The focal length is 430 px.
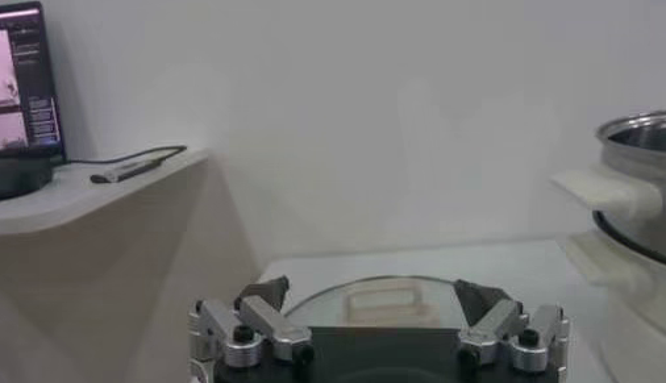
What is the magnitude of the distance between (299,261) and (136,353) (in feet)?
1.304

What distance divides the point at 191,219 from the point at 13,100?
0.332 metres

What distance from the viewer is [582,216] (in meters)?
0.659

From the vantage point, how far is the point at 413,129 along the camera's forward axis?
66.7 centimetres

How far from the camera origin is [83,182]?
53.8 centimetres

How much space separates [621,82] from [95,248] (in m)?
0.914

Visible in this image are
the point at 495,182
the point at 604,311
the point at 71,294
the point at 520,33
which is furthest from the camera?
the point at 71,294

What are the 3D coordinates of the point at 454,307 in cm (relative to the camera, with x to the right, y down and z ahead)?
(14.8, 14.0, 52.1)

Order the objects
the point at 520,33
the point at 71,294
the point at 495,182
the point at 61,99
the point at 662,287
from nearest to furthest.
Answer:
the point at 662,287, the point at 520,33, the point at 495,182, the point at 61,99, the point at 71,294

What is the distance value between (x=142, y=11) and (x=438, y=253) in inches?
23.51

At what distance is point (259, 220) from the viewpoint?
2.434 ft

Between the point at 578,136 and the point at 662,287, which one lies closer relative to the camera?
the point at 662,287

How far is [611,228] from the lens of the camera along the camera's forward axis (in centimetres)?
33.1

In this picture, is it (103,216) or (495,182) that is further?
(103,216)

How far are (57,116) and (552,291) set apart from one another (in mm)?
779

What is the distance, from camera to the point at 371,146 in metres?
0.682

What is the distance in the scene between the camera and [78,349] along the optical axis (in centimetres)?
87.3

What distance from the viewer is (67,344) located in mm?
874

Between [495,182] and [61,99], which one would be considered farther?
[61,99]

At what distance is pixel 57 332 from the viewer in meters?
0.870

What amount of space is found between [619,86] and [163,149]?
695 millimetres

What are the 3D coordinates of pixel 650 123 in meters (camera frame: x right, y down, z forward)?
(0.310, -0.067, 0.400)

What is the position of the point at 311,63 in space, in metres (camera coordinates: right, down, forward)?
(-0.033, -0.196, 0.664)
